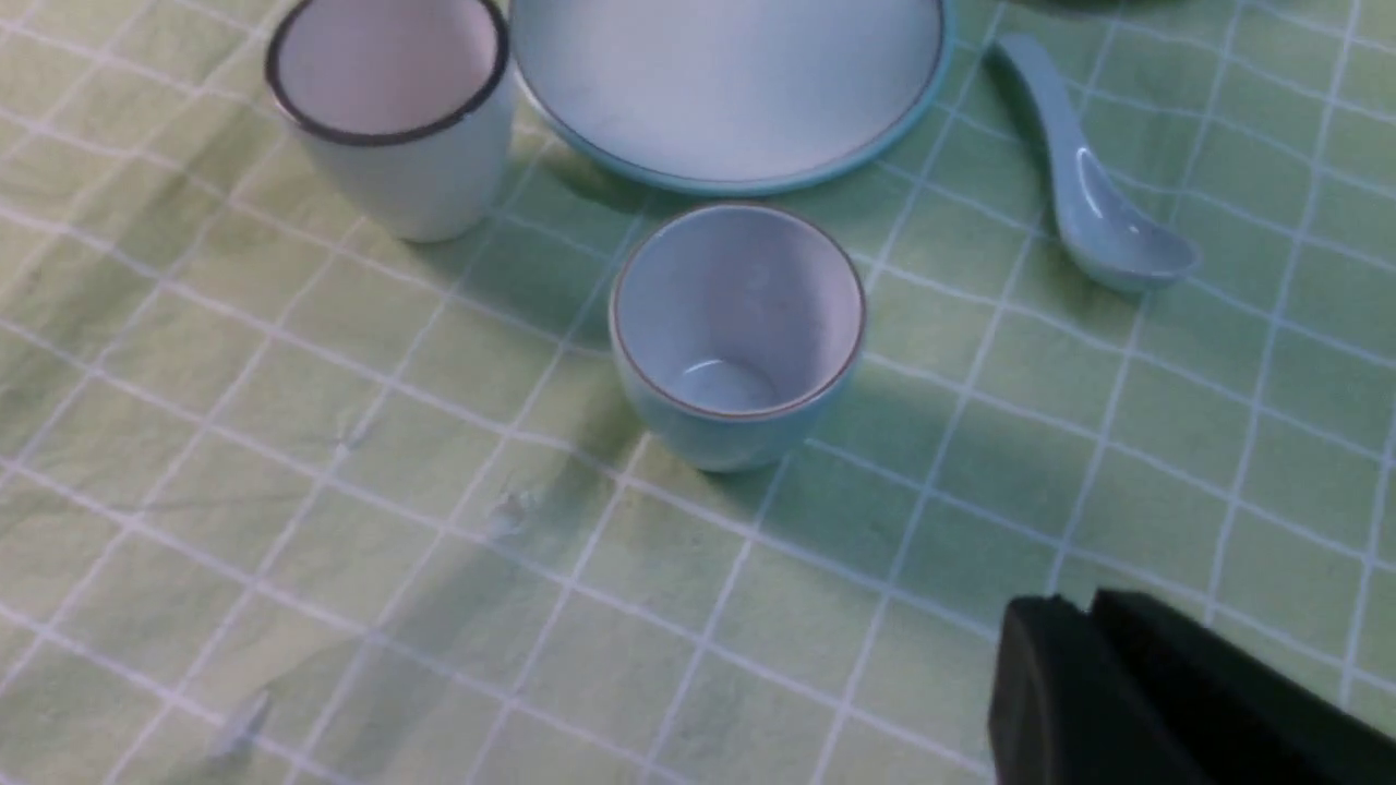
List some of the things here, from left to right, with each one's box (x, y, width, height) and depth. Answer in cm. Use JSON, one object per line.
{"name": "white cup", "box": [265, 0, 251, 242], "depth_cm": 36.3}
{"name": "light blue plate", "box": [509, 0, 445, 197], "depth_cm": 40.4}
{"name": "light blue cup", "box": [609, 203, 257, 269], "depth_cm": 34.4}
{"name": "light blue spoon", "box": [996, 34, 206, 258], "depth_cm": 37.9}

